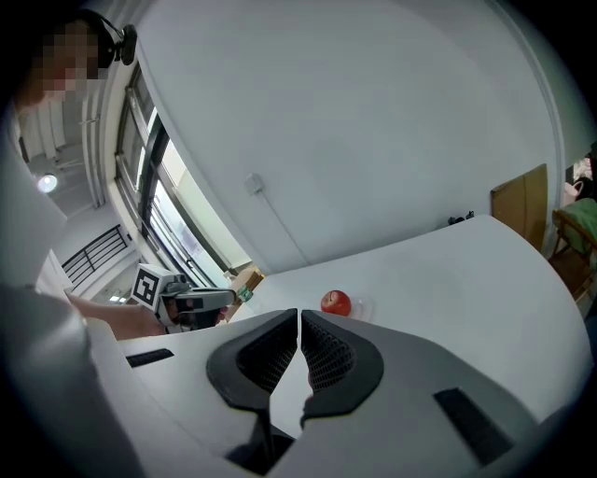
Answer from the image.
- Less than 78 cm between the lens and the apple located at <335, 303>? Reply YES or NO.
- YES
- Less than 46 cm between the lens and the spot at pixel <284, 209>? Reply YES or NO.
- NO
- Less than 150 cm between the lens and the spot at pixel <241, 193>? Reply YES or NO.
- YES
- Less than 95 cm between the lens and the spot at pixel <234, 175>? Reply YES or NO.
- YES
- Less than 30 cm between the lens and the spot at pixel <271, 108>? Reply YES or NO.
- NO
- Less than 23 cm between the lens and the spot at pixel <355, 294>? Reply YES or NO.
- NO
